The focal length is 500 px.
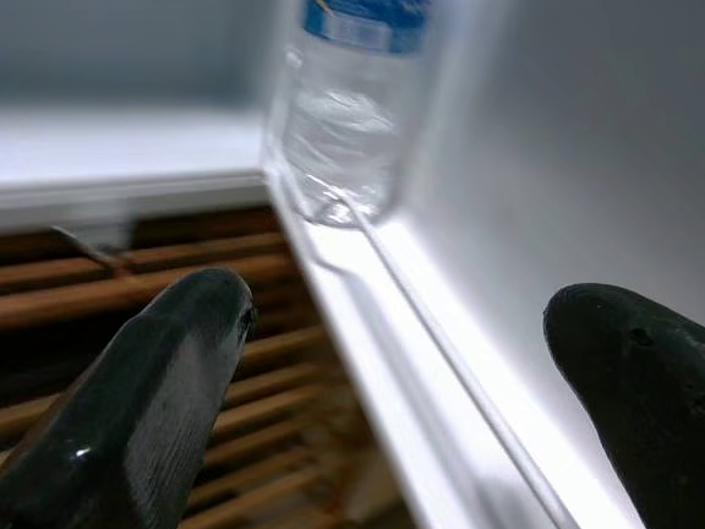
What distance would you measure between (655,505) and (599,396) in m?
0.018

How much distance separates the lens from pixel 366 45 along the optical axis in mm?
230

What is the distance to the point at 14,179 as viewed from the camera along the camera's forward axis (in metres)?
0.316

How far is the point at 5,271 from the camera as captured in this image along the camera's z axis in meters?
0.313

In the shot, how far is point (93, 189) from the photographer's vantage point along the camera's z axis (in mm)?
339

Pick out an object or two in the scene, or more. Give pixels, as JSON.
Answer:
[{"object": "water bottle", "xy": [355, 92]}]

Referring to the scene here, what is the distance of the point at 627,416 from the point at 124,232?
34.9 centimetres

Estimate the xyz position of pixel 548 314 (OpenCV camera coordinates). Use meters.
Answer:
(0.041, 0.010, 0.103)

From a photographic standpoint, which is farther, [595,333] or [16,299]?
[16,299]

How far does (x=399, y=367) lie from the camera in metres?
0.215

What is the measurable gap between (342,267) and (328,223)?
0.134 feet

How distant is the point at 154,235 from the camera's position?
0.367m

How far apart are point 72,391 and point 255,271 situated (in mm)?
310

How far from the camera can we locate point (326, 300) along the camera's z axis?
0.800 ft

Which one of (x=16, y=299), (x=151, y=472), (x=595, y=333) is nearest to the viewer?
(x=151, y=472)

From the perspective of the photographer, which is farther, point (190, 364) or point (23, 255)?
point (23, 255)

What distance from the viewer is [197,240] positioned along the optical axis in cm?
37.5

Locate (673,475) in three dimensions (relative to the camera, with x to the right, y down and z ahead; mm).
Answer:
(44, 29, 67)
